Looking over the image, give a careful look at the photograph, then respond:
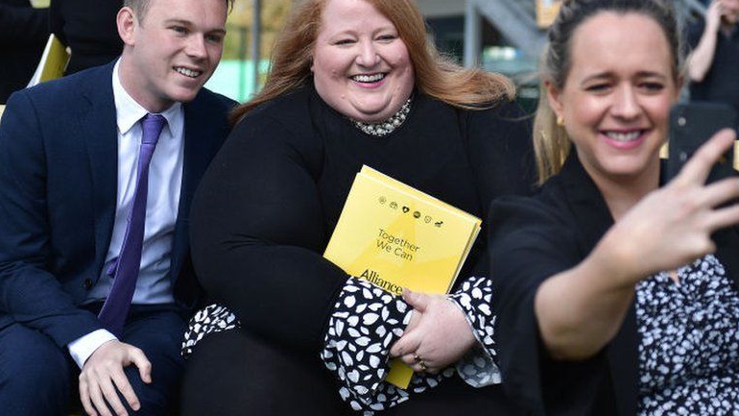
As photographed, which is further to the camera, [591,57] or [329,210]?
[329,210]

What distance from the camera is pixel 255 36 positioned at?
2284 cm

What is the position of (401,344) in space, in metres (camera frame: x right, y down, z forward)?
(0.07, 0.31, 2.70)

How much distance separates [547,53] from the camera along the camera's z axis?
2245mm

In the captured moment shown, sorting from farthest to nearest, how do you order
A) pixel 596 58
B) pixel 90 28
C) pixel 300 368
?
pixel 90 28 > pixel 300 368 > pixel 596 58

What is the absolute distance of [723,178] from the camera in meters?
1.83

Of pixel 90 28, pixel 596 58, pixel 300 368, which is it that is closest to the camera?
pixel 596 58

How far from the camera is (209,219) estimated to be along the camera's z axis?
9.69ft

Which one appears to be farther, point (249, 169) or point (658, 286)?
point (249, 169)

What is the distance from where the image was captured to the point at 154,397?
288 cm

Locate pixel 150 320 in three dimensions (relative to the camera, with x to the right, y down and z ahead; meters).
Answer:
(-0.59, 0.30, 3.20)

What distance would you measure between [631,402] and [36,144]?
5.81 ft

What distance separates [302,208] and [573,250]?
1048 mm

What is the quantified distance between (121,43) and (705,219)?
2.97 m

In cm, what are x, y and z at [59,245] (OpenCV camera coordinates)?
(-82, 10, 316)

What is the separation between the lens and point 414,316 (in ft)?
8.98

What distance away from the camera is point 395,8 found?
10.1 ft

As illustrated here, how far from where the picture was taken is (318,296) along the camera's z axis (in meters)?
2.75

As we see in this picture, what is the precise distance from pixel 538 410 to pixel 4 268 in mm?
1771

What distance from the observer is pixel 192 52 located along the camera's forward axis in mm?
3234

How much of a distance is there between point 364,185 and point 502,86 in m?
0.58

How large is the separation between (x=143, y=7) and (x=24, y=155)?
1.74ft

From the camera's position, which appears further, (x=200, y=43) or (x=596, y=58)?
(x=200, y=43)
